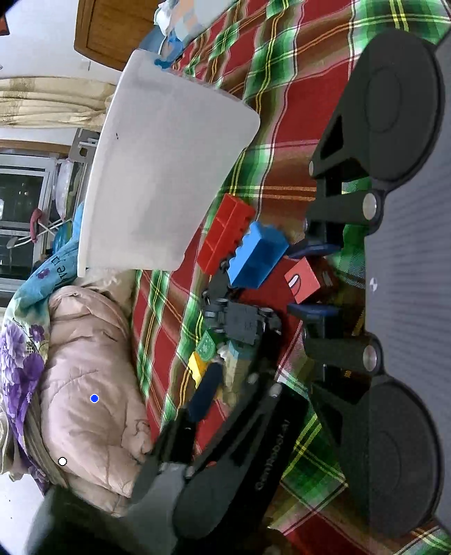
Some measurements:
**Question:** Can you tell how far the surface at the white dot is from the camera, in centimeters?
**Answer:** 35.3

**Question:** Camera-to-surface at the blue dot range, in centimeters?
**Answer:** 41.7

